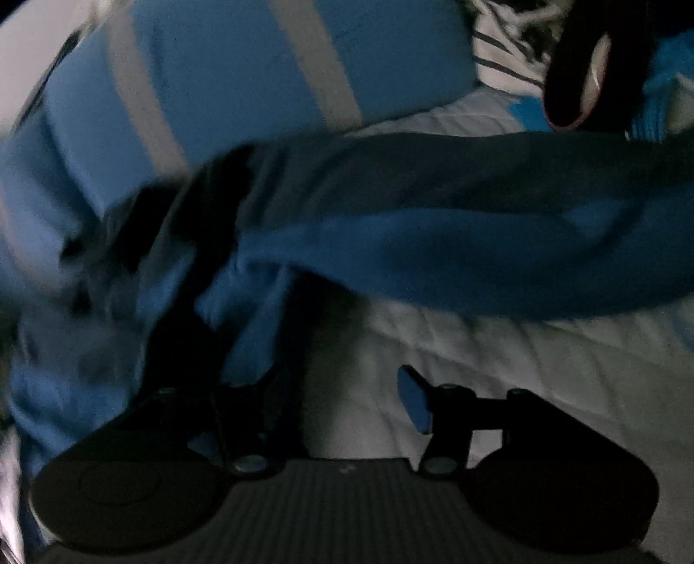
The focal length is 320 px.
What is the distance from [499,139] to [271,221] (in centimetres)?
21.7

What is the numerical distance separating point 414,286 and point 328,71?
0.268m

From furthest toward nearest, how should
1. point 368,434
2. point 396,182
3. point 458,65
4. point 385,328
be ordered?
point 458,65 > point 396,182 > point 385,328 > point 368,434

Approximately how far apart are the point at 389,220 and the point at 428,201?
43 mm

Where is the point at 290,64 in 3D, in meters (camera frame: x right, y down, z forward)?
(-0.065, -0.253, 0.277)

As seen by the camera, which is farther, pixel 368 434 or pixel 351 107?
pixel 351 107

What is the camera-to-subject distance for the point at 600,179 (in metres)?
0.180

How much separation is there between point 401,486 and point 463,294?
14.6cm

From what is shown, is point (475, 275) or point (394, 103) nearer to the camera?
point (475, 275)

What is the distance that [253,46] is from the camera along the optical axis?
258mm

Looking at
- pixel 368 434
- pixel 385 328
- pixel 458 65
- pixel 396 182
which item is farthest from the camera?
pixel 458 65

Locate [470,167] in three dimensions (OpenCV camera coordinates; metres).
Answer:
(0.096, -0.104, 0.230)

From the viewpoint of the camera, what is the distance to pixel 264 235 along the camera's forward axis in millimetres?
276

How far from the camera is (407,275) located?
0.184 metres

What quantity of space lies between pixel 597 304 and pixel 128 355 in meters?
0.360

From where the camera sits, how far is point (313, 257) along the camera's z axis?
21.2 centimetres

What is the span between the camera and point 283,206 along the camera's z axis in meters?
0.276

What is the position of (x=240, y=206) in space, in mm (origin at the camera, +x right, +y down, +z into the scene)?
(-109, -91, 296)

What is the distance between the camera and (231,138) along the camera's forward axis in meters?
0.324

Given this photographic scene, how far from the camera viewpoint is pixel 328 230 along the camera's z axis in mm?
236

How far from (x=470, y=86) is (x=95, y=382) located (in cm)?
52.1

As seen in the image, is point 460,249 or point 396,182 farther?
point 396,182

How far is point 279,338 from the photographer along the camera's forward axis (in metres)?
0.203
